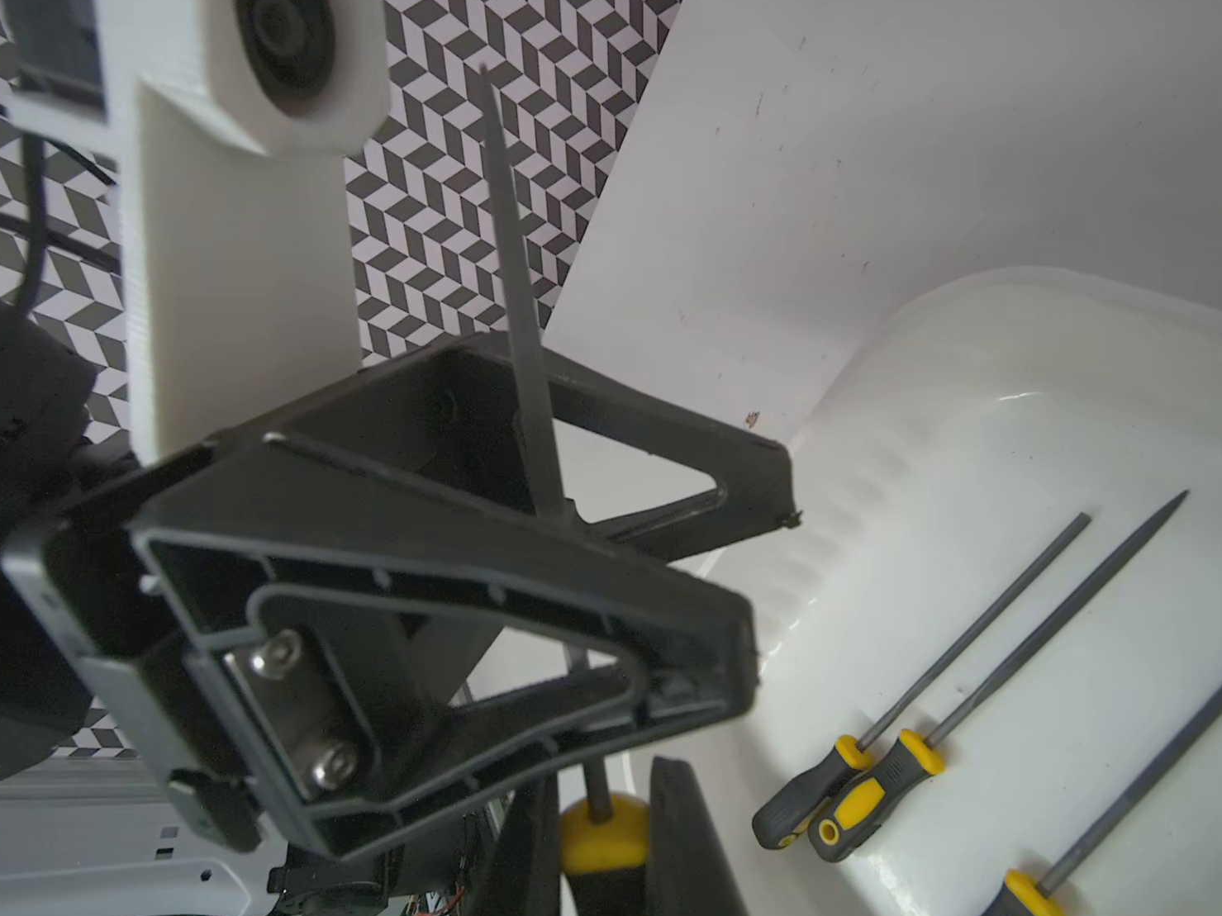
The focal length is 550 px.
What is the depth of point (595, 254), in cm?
51.0
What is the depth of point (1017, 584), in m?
0.199
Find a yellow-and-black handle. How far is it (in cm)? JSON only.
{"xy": [808, 790], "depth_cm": 23.2}
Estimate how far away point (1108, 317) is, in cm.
15.9
